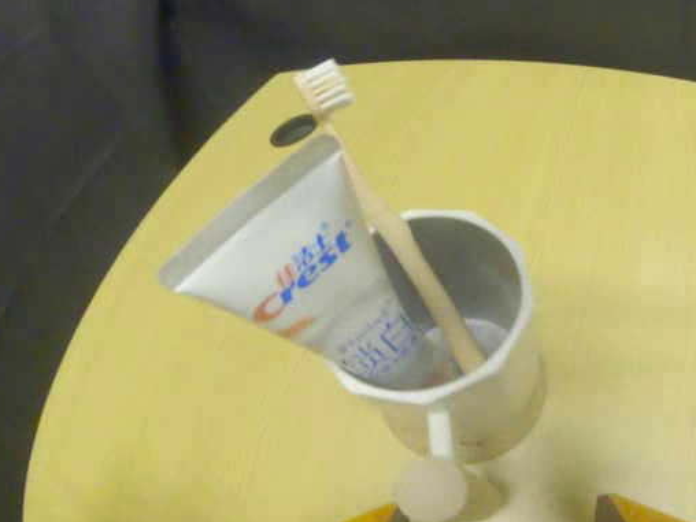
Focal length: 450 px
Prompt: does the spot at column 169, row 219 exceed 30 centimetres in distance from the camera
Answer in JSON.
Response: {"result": true}

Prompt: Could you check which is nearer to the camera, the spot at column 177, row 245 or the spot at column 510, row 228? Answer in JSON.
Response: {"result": "spot at column 510, row 228"}

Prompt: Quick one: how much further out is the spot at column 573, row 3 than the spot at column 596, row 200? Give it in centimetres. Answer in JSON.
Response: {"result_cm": 9.6}

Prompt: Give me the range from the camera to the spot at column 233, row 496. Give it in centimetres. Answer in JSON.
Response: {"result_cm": 22.4}

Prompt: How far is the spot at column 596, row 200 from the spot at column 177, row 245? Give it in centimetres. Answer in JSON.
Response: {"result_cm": 34.3}

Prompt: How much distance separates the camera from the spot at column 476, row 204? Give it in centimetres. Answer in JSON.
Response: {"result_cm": 28.5}

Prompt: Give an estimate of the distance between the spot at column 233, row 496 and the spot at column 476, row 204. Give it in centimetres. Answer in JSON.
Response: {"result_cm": 26.4}

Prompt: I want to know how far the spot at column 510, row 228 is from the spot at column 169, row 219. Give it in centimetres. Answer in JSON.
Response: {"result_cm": 31.8}

